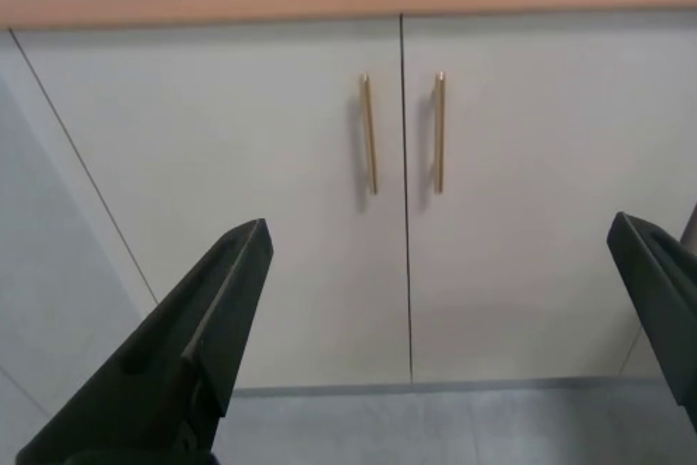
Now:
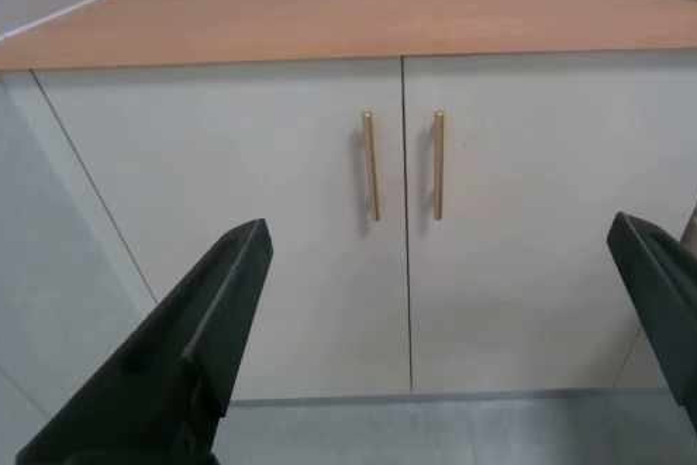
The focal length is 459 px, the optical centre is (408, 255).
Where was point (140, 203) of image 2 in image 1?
[128, 176]
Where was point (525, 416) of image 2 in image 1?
[528, 407]
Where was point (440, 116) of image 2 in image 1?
[440, 80]
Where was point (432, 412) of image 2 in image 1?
[433, 402]
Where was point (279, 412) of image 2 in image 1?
[275, 402]
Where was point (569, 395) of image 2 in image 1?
[573, 385]
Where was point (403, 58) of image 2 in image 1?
[402, 14]
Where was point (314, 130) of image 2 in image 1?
[309, 96]
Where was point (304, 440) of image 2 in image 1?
[301, 431]
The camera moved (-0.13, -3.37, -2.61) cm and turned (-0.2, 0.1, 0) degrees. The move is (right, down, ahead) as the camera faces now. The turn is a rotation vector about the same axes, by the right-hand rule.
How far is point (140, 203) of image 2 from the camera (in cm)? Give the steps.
Same point in image 1: (128, 176)
Lens distortion: small
Corrected for the turn = (128, 176) rotated by (0.2, -0.1, 0) degrees = (127, 174)
Shift in y = 174 - 203 = -29 px
Pixels from centre = 174 - 255 = -81 px
Depth = (focal length × move down - pixels from centre × move ahead) / shift = (459 × (-3.37) - (-81) × (-2.61)) / (-29) = (-1546.83 - 211.41) / (-29) = -1758.24 / (-29) = 60.6 cm
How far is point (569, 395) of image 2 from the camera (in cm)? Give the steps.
Same point in image 1: (573, 385)
Lens distortion: small
Corrected for the turn = (573, 385) rotated by (0.2, -0.1, 0) degrees = (572, 383)
Shift in y = 383 - 395 = -12 px
Pixels from centre = 383 - 255 = 128 px
Depth = (focal length × move down - pixels from centre × move ahead) / shift = (459 × (-3.37) - 128 × (-2.61)) / (-12) = (-1546.83 - (-334.08)) / (-12) = -1212.75 / (-12) = 101.1 cm
